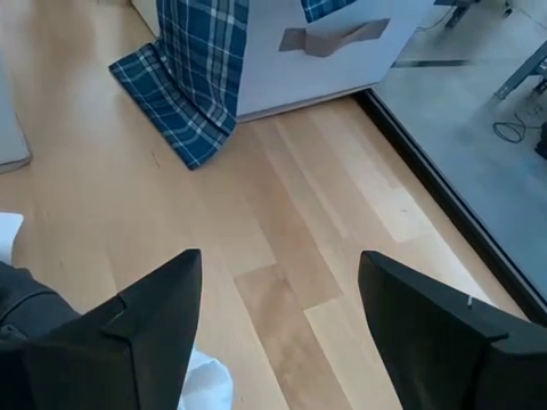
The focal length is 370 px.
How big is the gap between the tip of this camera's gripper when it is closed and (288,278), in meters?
0.246

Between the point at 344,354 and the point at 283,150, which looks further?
the point at 283,150

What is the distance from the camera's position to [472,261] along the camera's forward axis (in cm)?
44.1

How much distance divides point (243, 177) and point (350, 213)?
0.129 meters

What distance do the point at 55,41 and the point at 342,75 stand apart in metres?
0.365

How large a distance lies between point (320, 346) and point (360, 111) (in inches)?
14.28

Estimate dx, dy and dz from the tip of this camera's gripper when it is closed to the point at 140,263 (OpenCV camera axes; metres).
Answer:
(-0.118, 0.033, 0.201)

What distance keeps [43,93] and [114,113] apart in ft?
0.251

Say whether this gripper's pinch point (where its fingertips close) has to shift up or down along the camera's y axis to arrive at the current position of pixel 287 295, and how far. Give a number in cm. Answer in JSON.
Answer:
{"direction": "down", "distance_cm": 6.5}

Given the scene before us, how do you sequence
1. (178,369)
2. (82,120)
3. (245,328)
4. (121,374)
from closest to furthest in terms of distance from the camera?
(121,374) < (178,369) < (245,328) < (82,120)

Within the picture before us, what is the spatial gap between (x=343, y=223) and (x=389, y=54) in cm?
24.9

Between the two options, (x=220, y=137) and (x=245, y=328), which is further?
(x=220, y=137)

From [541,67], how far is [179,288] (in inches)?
146.69

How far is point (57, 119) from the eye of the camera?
37.0 centimetres

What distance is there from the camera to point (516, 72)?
9.802ft

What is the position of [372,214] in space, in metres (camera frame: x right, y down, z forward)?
(0.114, 0.011, 0.435)

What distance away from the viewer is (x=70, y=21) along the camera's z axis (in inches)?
18.42

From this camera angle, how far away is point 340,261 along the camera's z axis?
382mm

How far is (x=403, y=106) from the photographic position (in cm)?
249.6

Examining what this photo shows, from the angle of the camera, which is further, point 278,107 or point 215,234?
point 278,107

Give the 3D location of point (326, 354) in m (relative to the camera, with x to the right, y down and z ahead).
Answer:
(0.045, 0.129, 0.320)

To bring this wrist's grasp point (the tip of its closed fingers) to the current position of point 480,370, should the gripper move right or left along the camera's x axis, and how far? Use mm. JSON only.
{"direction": "right", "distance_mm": 31}

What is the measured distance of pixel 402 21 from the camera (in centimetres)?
45.0

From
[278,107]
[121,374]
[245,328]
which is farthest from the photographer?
[278,107]

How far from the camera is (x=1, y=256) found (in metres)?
0.260

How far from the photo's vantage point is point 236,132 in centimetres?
44.4

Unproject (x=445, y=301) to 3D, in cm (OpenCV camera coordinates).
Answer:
(3.4, 1.9, 7.5)
